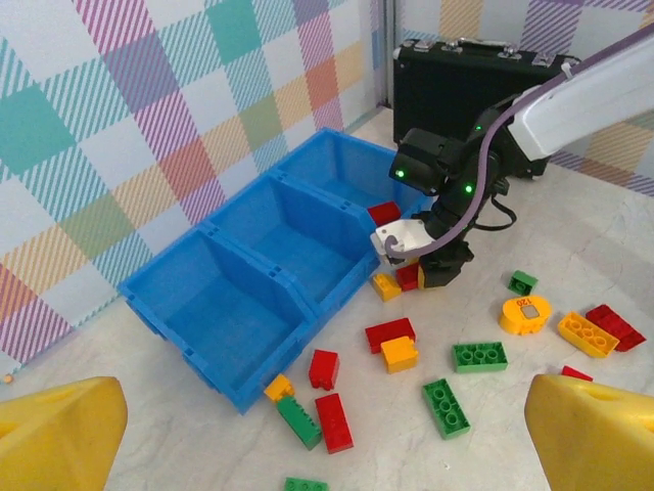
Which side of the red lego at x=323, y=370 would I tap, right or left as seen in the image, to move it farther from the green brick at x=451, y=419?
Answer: right
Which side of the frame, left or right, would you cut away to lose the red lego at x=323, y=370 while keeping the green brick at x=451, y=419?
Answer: left
